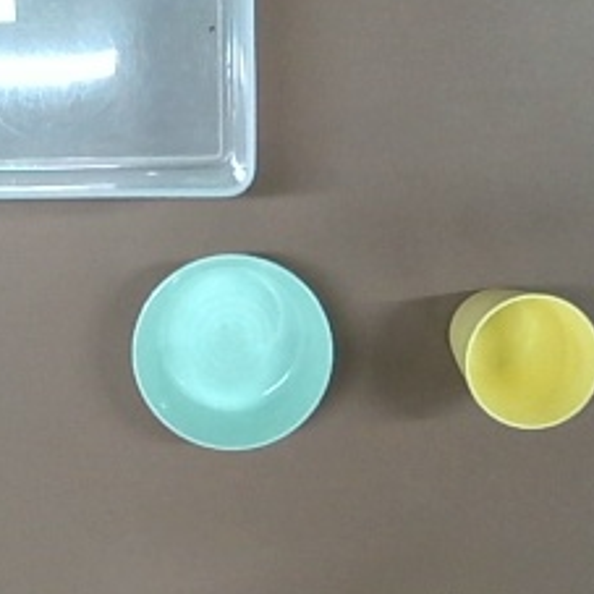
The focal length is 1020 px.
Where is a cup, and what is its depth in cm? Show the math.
Location: (532, 359)
Edge pixels: (525, 291), (525, 430)
Apparent size = 430 − 291 = 139 px
True size ≈ 8.2 cm
Depth = focal length × true size ÷ apparent size = 1020 × 8.2 ÷ 139 = 60.2 cm
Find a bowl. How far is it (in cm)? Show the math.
Location: (234, 351)
Edge pixels: (132, 353), (336, 353)
Apparent size = 336 − 132 = 204 px
True size ≈ 12.7 cm
Depth = focal length × true size ÷ apparent size = 1020 × 12.7 ÷ 204 = 63.5 cm
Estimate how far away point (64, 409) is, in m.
0.653
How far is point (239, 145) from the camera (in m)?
0.571
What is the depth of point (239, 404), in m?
0.649
